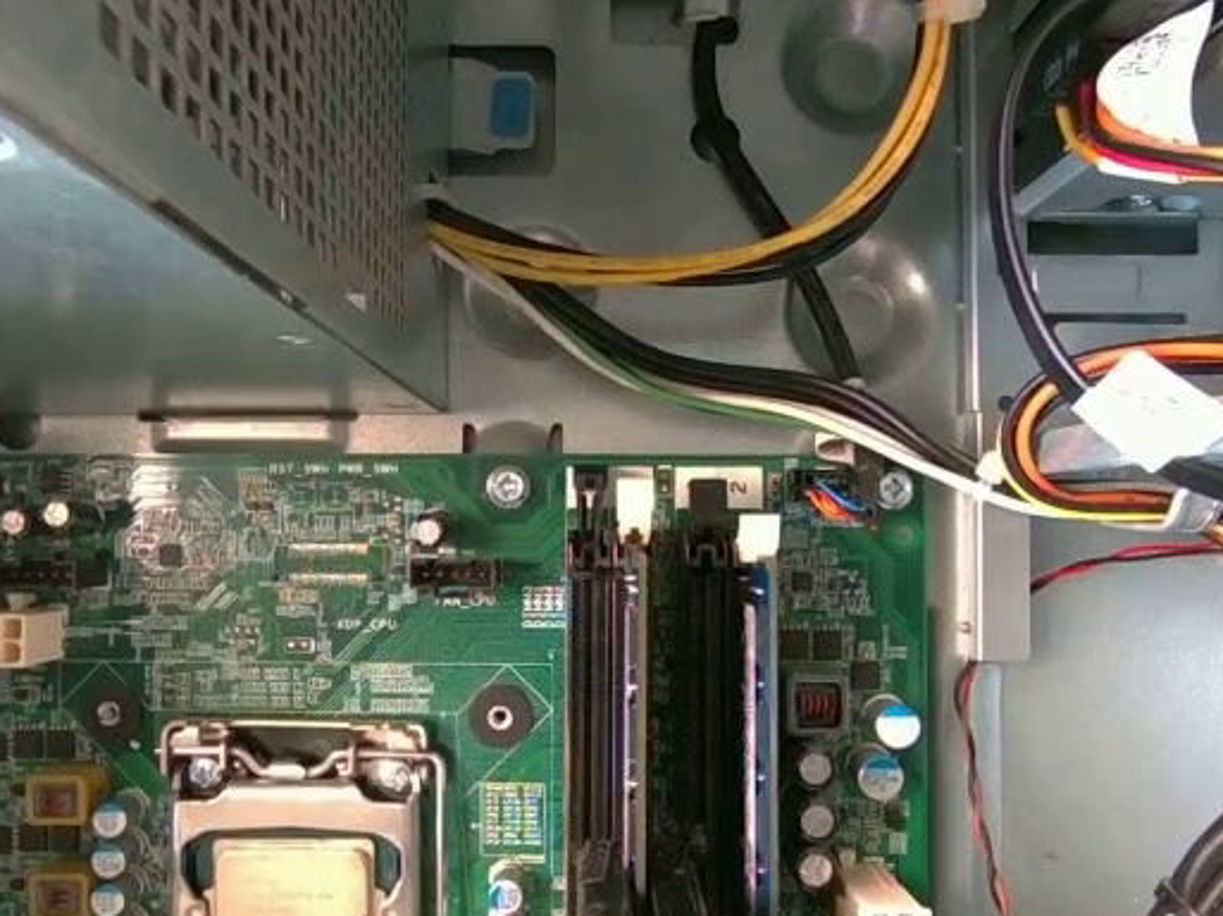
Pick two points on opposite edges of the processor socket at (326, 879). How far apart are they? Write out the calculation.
Actual size ≈ 5.0 cm
Opposite edges: (173, 886), (444, 874)
Apparent size = √((444 − 173)² + (886 − 874)²) = 271 px
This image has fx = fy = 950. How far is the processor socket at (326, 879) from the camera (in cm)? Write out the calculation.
Distance = focal length × actual size ÷ apparent size = 950 × 5.0 ÷ 271 = 17.5 cm
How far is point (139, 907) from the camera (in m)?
0.175
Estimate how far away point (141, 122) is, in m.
0.063
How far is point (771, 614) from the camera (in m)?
0.155
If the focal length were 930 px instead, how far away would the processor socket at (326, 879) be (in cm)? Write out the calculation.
Distance = focal length × actual size ÷ apparent size = 930 × 5.0 ÷ 271 = 17.2 cm
